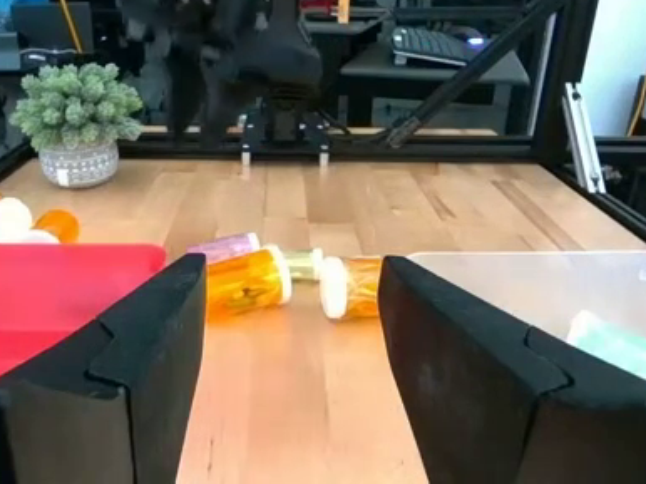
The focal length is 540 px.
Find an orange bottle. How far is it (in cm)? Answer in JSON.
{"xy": [248, 280], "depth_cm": 40.6}
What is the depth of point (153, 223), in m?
0.568
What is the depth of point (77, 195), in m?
0.641
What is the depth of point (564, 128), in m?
0.728
